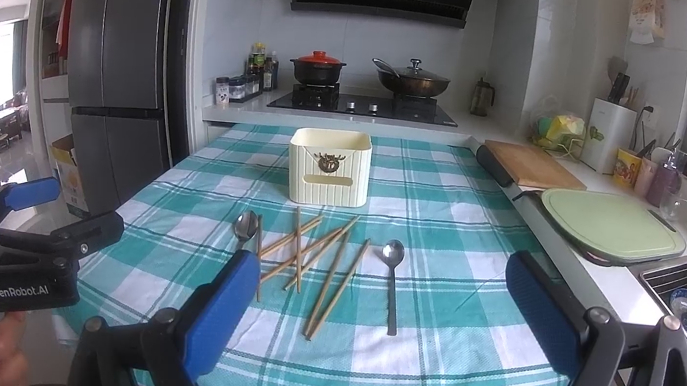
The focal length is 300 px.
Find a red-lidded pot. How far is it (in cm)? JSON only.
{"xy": [317, 68], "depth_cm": 120.5}
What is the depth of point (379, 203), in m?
0.65
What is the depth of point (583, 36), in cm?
91.3
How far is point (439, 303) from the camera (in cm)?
38.8
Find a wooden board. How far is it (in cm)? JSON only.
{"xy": [531, 167], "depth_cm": 73.3}
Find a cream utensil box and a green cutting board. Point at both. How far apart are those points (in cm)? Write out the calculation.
Cream utensil box: pixel (328, 161), depth ≈ 56.8 cm
Green cutting board: pixel (615, 227), depth ≈ 47.4 cm
Difference across the image ≈ 60.5 cm
Depth difference = 56.8 − 47.4 = 9.4 cm
Straight-line distance = √(difference across the image² + depth difference²) = √(60.5² + 9.4²) = 61.2 cm
